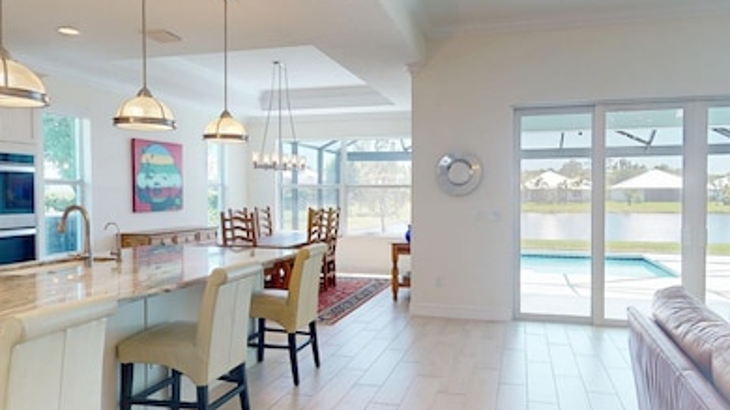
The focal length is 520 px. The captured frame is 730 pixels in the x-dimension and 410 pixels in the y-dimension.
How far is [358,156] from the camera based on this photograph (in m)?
8.77

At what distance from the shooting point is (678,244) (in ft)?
15.6

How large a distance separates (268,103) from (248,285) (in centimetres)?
609

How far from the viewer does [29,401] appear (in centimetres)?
162

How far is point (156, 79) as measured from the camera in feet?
21.2

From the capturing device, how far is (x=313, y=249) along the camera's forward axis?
3554mm

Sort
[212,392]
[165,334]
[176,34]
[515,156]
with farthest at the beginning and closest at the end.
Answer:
[515,156], [176,34], [212,392], [165,334]

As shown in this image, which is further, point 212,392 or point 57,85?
point 57,85

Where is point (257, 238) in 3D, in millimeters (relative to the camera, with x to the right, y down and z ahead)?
(-1401, 443, 6918)

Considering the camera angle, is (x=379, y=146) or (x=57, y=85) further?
(x=379, y=146)

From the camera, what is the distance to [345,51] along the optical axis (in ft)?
15.5

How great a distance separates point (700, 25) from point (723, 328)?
3.61 m

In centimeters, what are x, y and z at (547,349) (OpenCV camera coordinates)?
(153, 120, 425)

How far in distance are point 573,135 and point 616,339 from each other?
1.97 meters

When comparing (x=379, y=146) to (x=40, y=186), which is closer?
(x=40, y=186)

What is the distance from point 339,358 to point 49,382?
103 inches

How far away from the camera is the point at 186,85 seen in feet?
22.8

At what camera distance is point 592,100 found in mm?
4837

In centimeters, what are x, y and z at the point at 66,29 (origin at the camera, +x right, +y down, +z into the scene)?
(-236, -140, 424)

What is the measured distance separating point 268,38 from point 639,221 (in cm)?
379

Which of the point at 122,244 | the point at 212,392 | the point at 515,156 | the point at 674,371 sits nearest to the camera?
the point at 674,371

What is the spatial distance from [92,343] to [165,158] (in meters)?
5.59

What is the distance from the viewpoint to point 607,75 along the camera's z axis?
476cm
